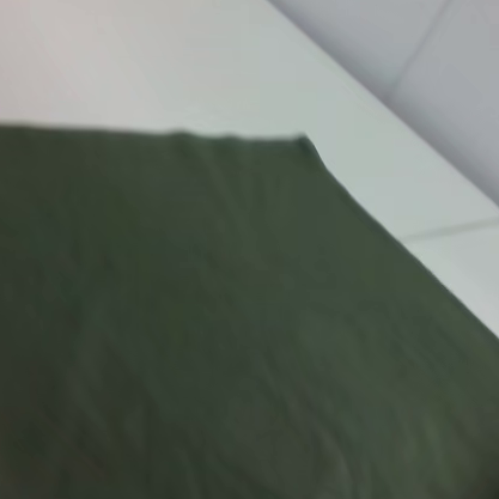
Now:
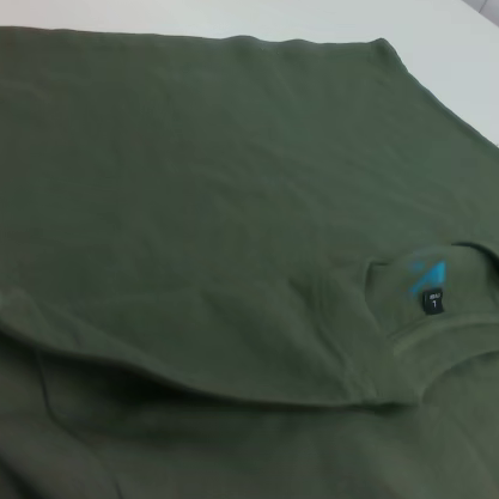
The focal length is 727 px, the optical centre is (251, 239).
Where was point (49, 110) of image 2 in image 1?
[12, 209]
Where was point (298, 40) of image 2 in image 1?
[231, 134]
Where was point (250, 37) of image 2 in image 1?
[188, 132]
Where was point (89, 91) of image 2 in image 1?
[46, 189]
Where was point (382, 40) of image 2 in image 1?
[304, 136]
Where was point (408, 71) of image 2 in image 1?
[325, 166]
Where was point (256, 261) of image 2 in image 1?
[199, 359]
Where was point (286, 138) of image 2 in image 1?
[222, 235]
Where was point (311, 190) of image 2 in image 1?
[245, 288]
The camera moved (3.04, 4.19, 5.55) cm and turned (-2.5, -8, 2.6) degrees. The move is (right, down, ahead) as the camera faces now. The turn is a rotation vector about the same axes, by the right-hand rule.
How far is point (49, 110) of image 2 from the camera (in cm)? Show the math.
Same point in image 1: (12, 209)
Lens distortion: small
Without the rotation = (12, 209) rotated by (2.5, 8, -2.6) degrees = (118, 187)
Disparity in y = 187 - 110 = 77 px
Pixels from centre = 187 - 239 = -52 px
Depth = (focal length * move down - pixels from centre * move ahead) / disparity = (727 * 4.19 - (-52) * 5.55) / 77 = (3046.13 - (-288.6)) / 77 = 3334.73 / 77 = 43.3 cm
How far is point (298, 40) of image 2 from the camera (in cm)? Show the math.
Same point in image 1: (231, 134)
Lens distortion: small
Without the rotation = (231, 134) rotated by (2.5, 8, -2.6) degrees = (328, 99)
Disparity in y = 99 - 40 = 59 px
Pixels from centre = 99 - 239 = -140 px
Depth = (focal length * move down - pixels from centre * move ahead) / disparity = (727 * 4.19 - (-140) * 5.55) / 59 = (3046.13 - (-777)) / 59 = 3823.13 / 59 = 64.8 cm
